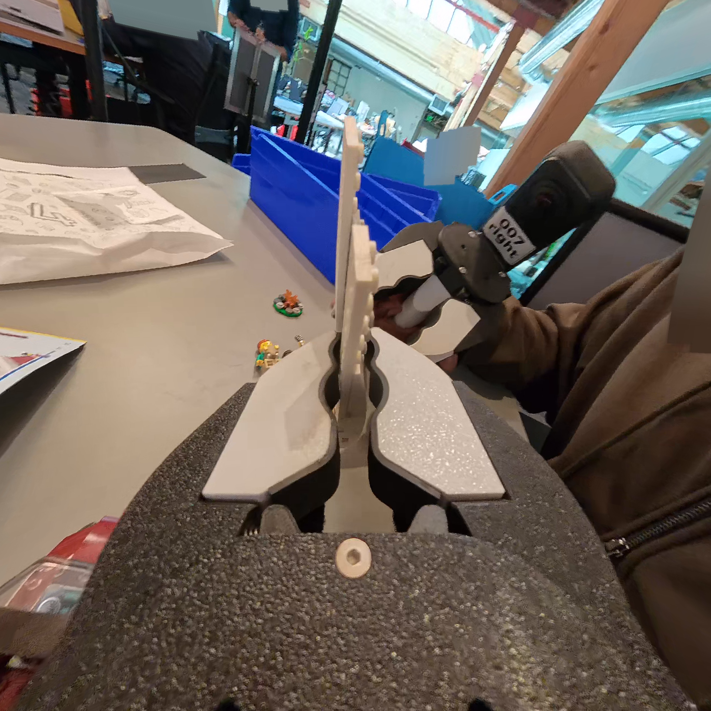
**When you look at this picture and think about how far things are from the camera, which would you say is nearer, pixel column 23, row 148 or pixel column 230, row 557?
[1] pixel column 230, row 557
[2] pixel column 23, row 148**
1

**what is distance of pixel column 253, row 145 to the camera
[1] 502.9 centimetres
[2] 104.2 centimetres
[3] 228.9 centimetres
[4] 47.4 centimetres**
4

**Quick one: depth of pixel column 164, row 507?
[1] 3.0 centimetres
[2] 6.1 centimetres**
2

